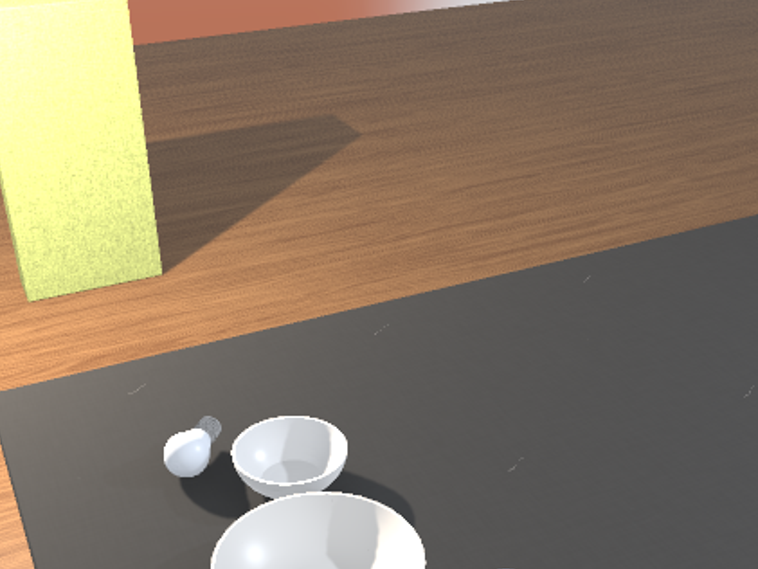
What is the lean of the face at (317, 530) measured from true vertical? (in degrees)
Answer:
About 47 deg.
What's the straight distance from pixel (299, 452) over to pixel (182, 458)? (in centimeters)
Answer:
About 12.5 cm.
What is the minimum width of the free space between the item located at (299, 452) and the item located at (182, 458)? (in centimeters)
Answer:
About 3.1 cm.
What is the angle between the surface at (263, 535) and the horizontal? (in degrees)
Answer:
About 49 deg.
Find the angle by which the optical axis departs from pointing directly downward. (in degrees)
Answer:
About 63 deg.
